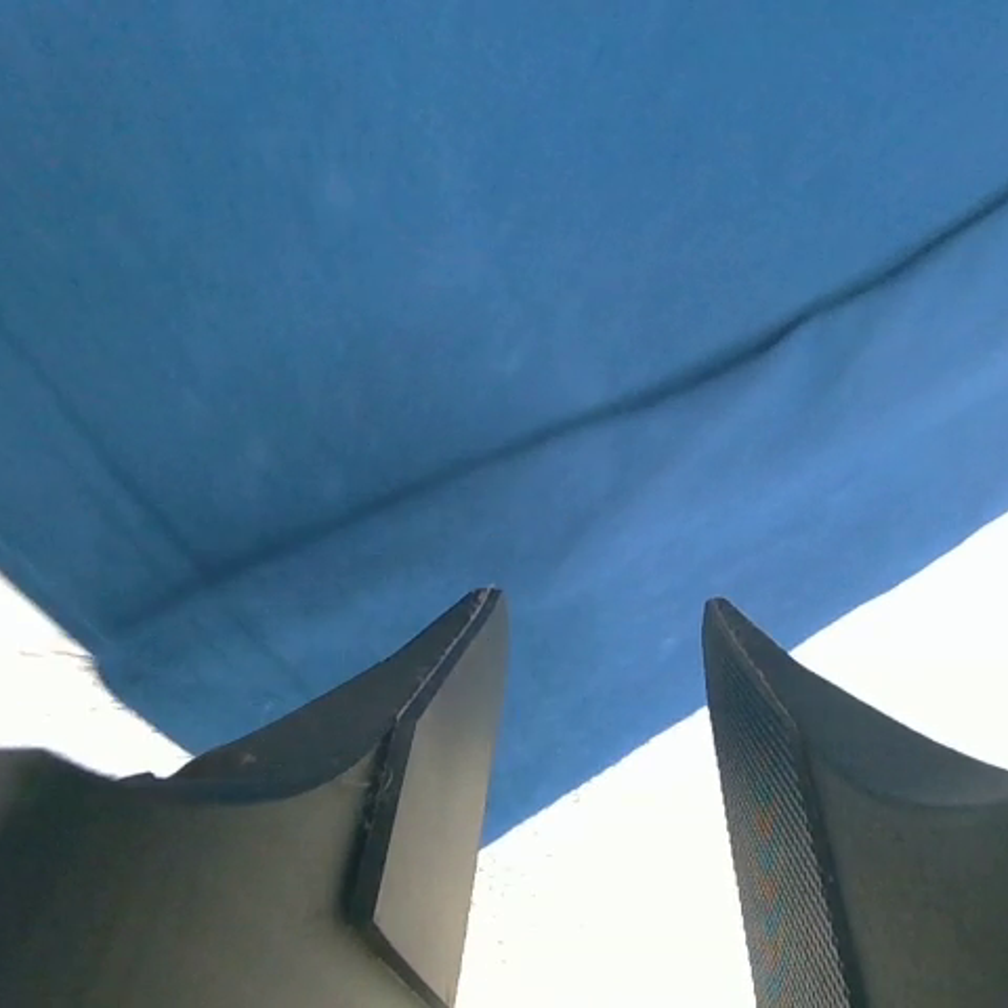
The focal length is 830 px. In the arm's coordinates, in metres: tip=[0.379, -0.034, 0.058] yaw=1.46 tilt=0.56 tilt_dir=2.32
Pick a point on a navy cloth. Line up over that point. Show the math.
Navy cloth: pixel (366, 309)
Going straight down, the gripper lands at: (534, 522)
Error right in the picture ≈ -0.030 m
Error up in the picture ≈ 0.049 m
Picture right, in the arm's axes = (cos(yaw), sin(yaw)) = (cos(1.46), sin(1.46)) = (0.111, 0.994)
Picture up, in the arm's axes = (-sin(yaw), cos(yaw)) = (-0.994, 0.111)
Move = error right · picture right + error up · picture up = -0.030 · (0.111, 0.994) + 0.049 · (-0.994, 0.111) = (-0.052, -0.024) m
Target = tip + move = (0.379, -0.034) + (-0.052, -0.024) = (0.327, -0.058) m
Length of the move = √((-0.052)² + (-0.024)²) = 0.057 m
Lined up to begin with (within 0.02 m)? 0.057 ≥ 0.02, so no
